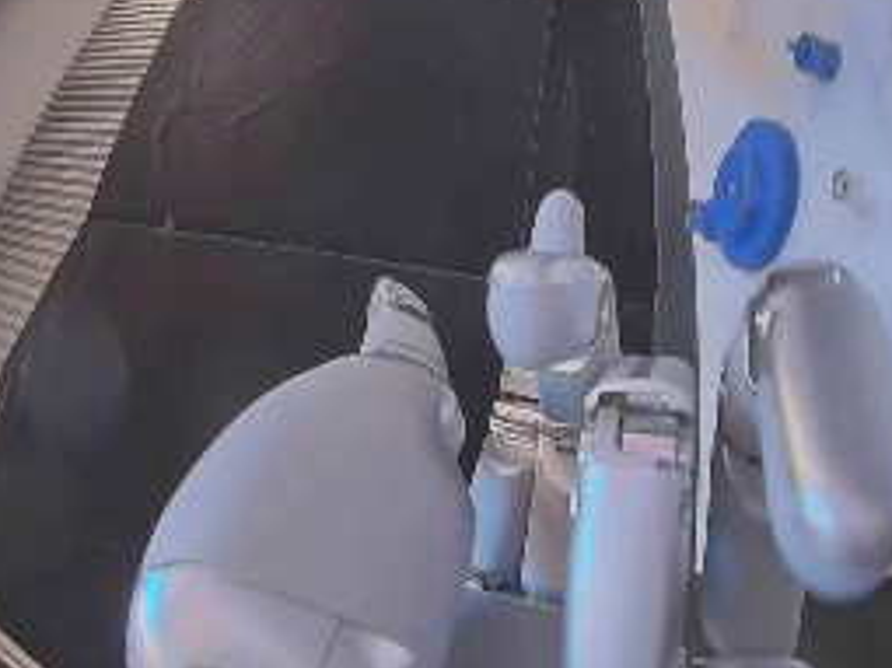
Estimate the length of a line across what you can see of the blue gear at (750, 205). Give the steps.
Physical span ≈ 5.8 cm
Edge pixels: (724, 255), (788, 135)
Span in the image = √((788 - 724)² + (255 - 135)²) = 136 px
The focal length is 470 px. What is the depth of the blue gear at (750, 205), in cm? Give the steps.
Distance from the camera = focal length · physical span / span in the image = 470 · 5.8 / 136 = 20.0 cm
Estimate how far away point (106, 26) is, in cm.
121.6
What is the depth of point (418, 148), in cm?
90.3
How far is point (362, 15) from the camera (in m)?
1.05
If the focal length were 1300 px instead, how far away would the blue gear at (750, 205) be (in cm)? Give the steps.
Distance from the camera = focal length · physical span / span in the image = 1300 · 5.8 / 136 = 55.4 cm
